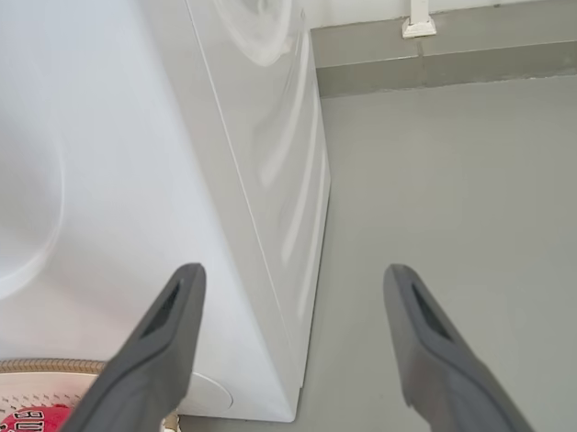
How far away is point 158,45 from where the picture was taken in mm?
210

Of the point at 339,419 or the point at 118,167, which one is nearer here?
the point at 118,167

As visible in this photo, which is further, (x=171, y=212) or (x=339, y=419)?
(x=339, y=419)

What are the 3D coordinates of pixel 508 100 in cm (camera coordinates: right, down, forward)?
(41.9, -22.0, 85.4)

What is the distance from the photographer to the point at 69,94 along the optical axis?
0.750ft

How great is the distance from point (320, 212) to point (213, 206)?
1.223 feet

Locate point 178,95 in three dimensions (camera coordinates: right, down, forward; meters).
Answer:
(-0.057, -0.062, 0.229)

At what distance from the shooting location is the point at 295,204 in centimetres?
47.9

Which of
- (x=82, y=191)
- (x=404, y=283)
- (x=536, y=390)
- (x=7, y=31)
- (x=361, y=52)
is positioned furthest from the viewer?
(x=361, y=52)

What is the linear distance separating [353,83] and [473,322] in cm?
60.8

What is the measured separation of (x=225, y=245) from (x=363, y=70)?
76.0 cm

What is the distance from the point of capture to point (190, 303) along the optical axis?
8.9cm

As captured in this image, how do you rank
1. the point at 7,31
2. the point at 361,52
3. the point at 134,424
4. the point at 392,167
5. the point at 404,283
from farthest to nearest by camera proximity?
the point at 361,52 → the point at 392,167 → the point at 7,31 → the point at 404,283 → the point at 134,424

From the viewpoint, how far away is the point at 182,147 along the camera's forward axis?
0.794 feet

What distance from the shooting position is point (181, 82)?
0.230 m

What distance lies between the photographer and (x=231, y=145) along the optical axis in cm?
29.8

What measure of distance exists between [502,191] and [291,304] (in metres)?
0.413

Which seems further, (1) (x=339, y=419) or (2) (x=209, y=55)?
(1) (x=339, y=419)

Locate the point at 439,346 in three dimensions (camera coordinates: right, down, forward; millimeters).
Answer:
(25, 22, 76)

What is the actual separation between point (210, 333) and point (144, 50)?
0.237 metres

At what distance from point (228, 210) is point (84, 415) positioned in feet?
0.758

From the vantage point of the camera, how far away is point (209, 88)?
26.3 centimetres

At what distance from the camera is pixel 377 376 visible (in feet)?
1.661
